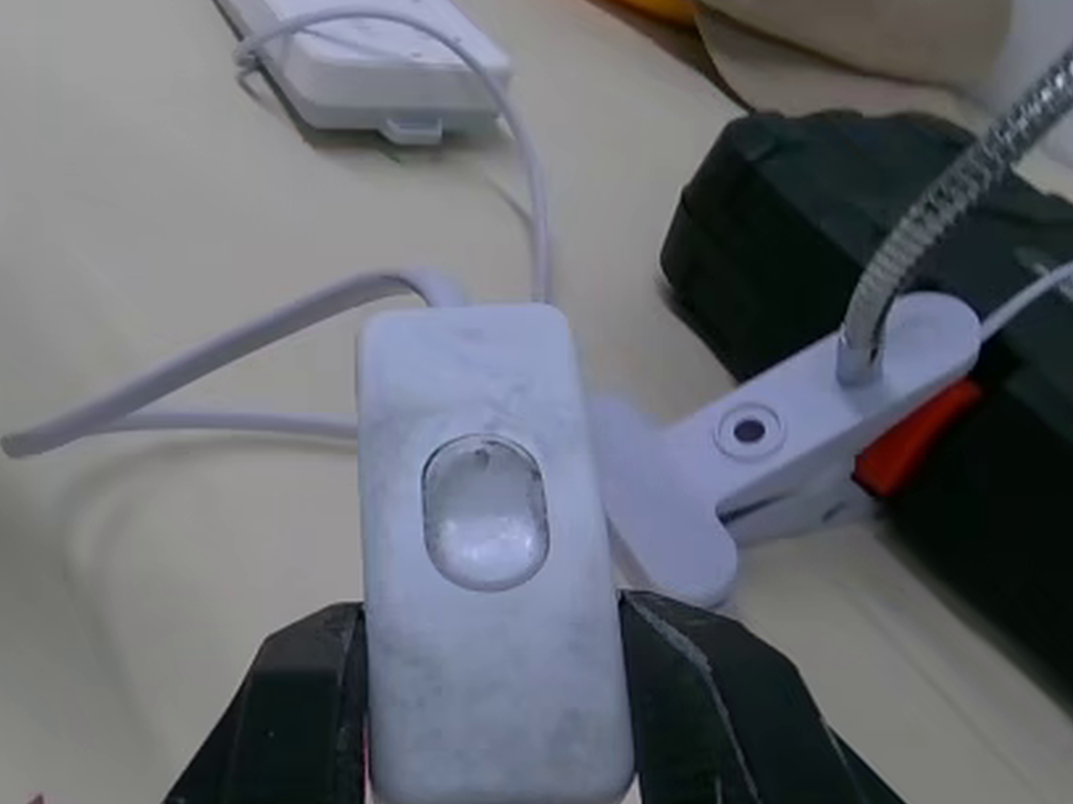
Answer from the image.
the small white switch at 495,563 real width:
0.011 m
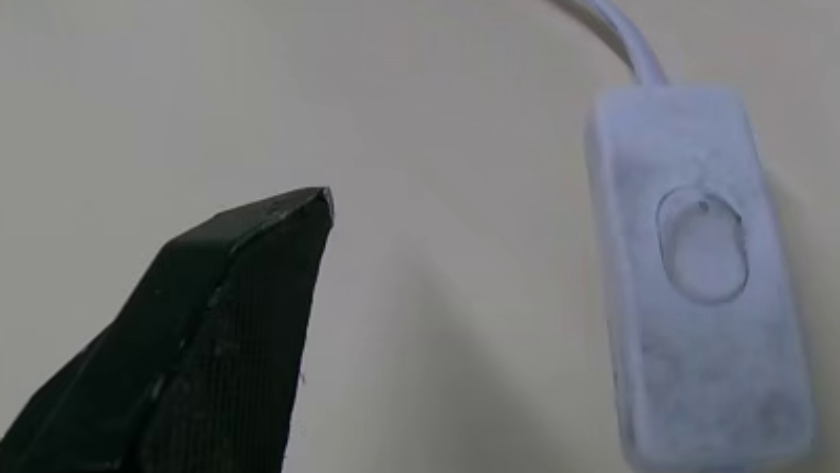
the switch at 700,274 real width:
0.012 m
